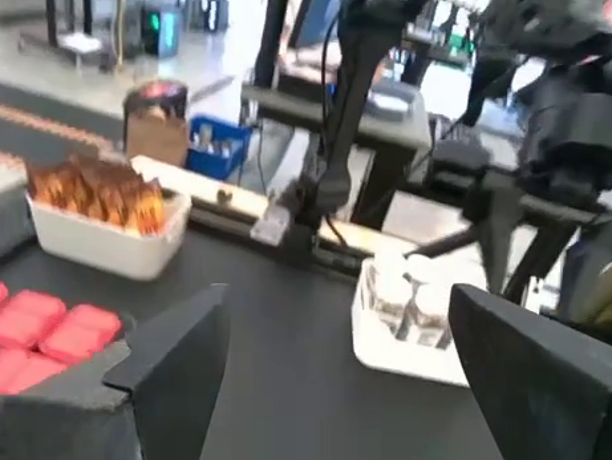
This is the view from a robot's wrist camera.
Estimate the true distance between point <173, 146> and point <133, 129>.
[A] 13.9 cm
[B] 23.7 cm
[B]
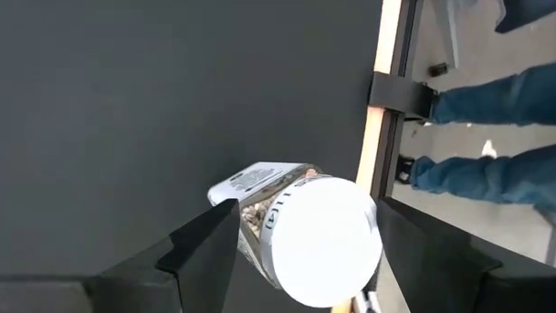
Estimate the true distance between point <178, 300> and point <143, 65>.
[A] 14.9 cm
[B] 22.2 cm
[A]
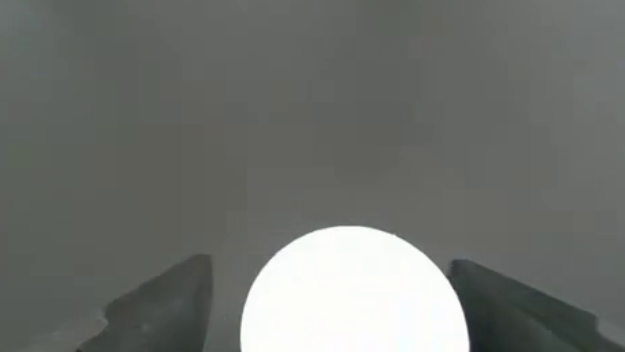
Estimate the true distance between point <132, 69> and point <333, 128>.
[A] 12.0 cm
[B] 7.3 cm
[A]
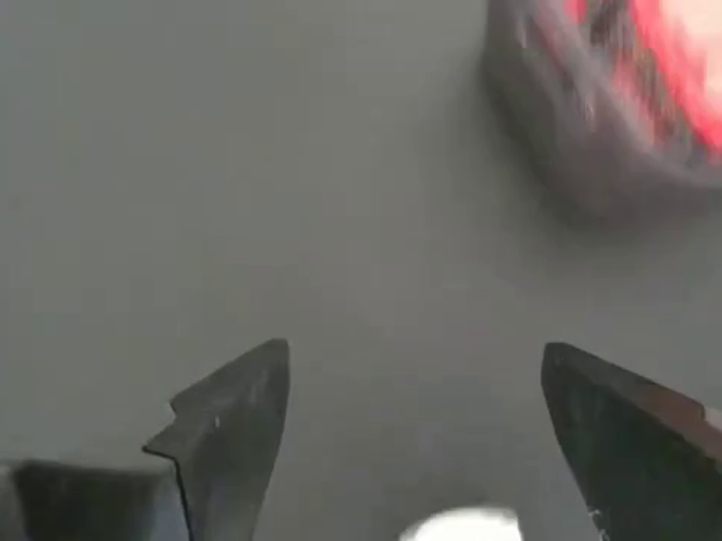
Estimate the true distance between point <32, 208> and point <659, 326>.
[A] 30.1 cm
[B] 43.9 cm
[A]
